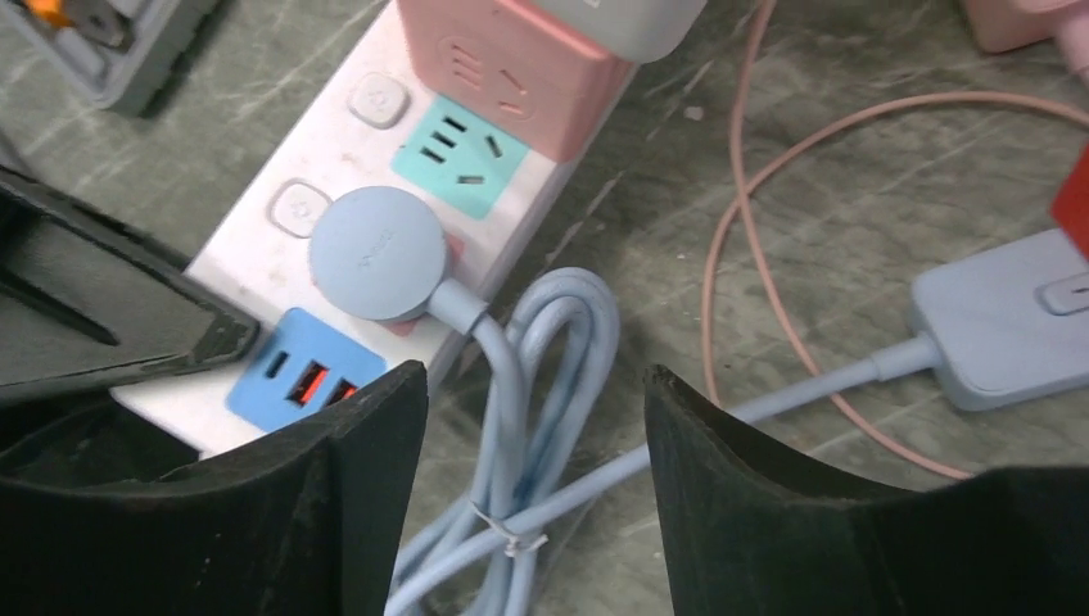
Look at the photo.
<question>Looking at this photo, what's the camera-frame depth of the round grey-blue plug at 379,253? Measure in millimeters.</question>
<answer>149mm</answer>
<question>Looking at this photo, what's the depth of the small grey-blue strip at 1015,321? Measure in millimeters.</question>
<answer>165mm</answer>
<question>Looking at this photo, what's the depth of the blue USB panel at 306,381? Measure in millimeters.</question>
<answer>157mm</answer>
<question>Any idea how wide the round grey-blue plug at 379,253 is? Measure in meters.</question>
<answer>0.036m</answer>
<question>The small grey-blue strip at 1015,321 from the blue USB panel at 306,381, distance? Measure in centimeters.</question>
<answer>20.9cm</answer>
